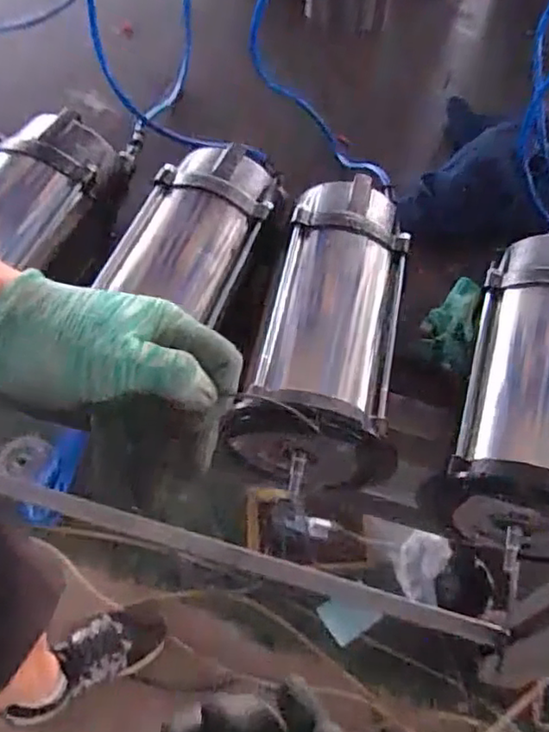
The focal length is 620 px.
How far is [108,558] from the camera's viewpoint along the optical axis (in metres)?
1.290

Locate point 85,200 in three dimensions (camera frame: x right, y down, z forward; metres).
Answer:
(-0.177, -0.157, 0.601)

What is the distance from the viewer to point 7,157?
0.581m

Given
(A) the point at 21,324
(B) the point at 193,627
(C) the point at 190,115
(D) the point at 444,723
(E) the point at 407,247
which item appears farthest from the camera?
(B) the point at 193,627

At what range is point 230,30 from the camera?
44.63 inches

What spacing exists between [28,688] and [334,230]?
2.933ft

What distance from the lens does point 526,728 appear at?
3.493ft

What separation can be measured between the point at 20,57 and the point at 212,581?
3.606 feet

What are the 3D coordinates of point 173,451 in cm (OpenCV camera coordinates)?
(-20.9, 18.2, 136.4)

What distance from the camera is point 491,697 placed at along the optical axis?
112.0 cm

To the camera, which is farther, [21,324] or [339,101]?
[339,101]

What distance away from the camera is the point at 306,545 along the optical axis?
4.177ft

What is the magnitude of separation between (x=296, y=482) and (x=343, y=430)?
0.069 metres

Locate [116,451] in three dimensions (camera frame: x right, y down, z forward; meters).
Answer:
(-0.334, 0.182, 1.387)

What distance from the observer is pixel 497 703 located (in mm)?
1113

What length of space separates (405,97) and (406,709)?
1106 millimetres

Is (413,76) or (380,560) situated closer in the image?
(413,76)

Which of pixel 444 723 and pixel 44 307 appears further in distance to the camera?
pixel 444 723

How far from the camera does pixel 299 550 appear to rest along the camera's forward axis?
1.274 meters

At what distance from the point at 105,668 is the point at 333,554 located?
45.6 centimetres

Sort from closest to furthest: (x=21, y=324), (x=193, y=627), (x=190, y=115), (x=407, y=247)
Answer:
(x=21, y=324) → (x=407, y=247) → (x=190, y=115) → (x=193, y=627)

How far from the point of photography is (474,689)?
1.140 meters

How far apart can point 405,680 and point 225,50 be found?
125.2 cm
